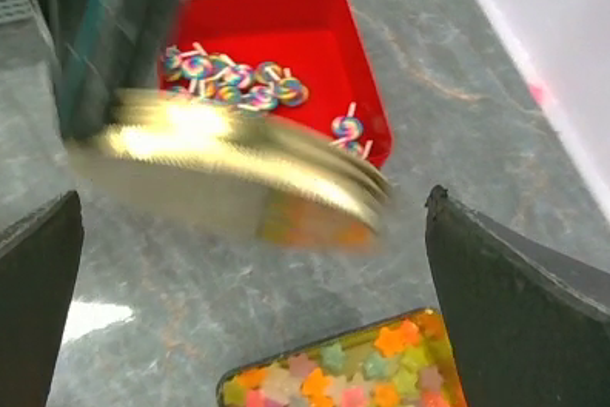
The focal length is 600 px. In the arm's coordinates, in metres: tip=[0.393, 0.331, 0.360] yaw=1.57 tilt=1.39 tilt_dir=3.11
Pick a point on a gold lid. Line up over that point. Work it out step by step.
Gold lid: at (201, 164)
Where the gripper would land: (254, 215)
Error right in the image ≈ -0.015 m
Error up in the image ≈ -0.002 m
Image right, in the arm's axes = (cos(yaw), sin(yaw)) = (cos(1.57), sin(1.57)) = (0.001, 1.000)
Image up, in the arm's axes = (-sin(yaw), cos(yaw)) = (-1.000, 0.001)
Move = error right * image right + error up * image up = -0.015 * (0.001, 1.000) + (-0.002) * (-1.000, 0.001) = (0.002, -0.015) m
Target = tip + move = (0.393, 0.331) + (0.002, -0.015) = (0.395, 0.316) m
Length of the move = sqrt(0.002^2 + (-0.015)^2) = 0.015 m
Lined up to begin with (within 0.02 m)? 0.015 < 0.02, so yes
